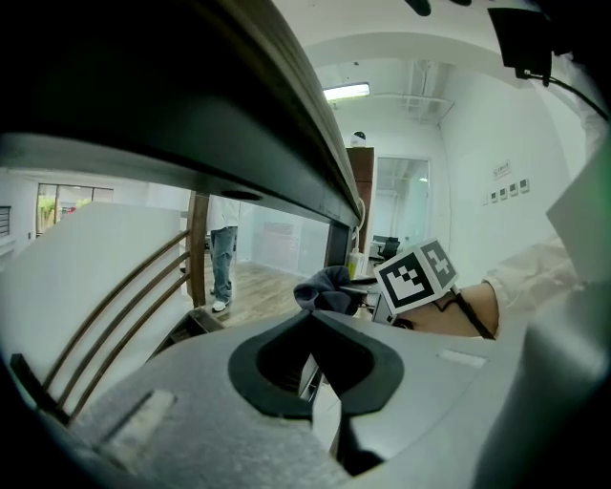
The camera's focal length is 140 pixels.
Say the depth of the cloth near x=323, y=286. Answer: About 26.4 centimeters.
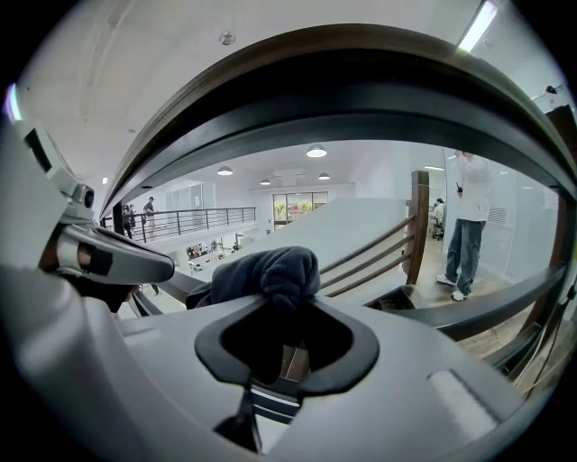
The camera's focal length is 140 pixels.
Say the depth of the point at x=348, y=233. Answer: About 144.0 centimeters.
